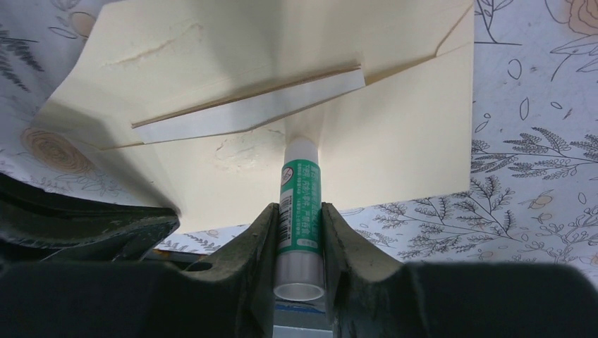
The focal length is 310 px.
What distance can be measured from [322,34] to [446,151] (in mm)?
94

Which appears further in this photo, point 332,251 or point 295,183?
point 295,183

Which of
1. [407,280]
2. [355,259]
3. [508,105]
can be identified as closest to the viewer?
[407,280]

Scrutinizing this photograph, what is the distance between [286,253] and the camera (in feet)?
0.379

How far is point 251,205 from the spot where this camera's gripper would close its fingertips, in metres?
0.075

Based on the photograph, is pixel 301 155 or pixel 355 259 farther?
pixel 301 155

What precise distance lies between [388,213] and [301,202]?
0.339ft

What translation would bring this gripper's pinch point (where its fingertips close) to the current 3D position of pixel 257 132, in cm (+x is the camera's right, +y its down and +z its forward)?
(-2.3, -4.0, 1.7)

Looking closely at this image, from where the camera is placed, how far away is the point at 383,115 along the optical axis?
0.154m

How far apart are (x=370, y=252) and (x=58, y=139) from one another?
0.646 feet

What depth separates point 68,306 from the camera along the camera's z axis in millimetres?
31

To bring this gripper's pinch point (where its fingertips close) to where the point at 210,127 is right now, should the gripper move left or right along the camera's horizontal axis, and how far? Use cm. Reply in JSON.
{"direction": "left", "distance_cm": 4.9}

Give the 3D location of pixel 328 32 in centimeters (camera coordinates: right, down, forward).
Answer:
(1.1, -5.8, 12.7)

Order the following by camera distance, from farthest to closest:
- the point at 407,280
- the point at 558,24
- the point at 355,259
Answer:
the point at 558,24 > the point at 355,259 > the point at 407,280

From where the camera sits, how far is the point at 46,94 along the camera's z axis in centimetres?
15.9

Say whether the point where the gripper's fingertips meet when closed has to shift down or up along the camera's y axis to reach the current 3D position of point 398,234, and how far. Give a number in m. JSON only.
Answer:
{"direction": "down", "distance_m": 0.028}

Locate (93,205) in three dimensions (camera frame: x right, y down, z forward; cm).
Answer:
(-12.0, 1.9, 17.4)

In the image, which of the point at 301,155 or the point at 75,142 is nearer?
the point at 301,155

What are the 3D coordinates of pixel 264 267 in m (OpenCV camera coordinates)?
(-0.011, 0.028, 0.089)

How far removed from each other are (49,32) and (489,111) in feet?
0.681

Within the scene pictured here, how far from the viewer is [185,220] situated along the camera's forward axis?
23.5 centimetres

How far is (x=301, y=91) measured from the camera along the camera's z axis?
0.484ft

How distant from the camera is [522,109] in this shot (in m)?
0.146

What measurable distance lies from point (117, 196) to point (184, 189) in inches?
2.14

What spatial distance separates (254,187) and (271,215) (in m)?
0.080

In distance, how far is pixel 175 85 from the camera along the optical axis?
0.150m

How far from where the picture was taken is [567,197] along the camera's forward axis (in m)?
0.189
